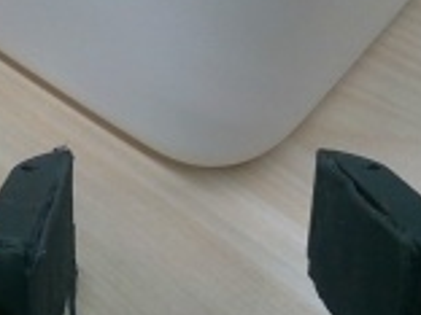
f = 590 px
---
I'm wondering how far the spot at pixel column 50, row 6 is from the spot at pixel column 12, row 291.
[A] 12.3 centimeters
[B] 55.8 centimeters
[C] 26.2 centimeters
A

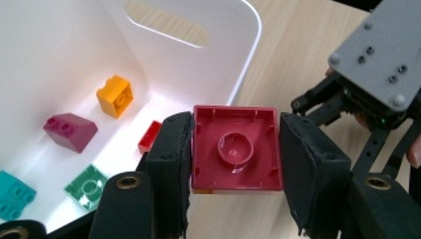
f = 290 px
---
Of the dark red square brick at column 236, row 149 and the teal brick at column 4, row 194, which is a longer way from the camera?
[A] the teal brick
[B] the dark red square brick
A

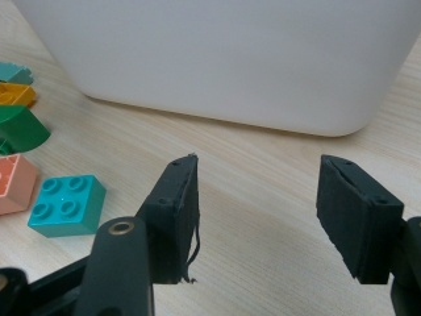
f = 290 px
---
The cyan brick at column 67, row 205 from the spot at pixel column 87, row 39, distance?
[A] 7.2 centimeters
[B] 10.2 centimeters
B

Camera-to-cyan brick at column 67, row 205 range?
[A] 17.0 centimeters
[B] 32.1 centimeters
A

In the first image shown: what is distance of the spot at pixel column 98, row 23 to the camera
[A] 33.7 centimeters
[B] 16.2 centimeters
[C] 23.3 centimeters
B

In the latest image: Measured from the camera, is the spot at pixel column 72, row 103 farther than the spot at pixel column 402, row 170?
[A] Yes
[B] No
A

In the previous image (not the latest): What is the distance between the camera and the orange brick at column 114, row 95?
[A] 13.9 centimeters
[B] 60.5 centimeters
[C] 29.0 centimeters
C

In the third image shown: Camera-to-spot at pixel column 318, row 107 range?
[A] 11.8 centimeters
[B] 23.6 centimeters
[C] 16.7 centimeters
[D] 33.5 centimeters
C

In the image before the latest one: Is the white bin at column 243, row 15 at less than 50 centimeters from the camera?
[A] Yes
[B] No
A

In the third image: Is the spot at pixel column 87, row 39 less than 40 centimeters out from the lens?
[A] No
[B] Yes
B

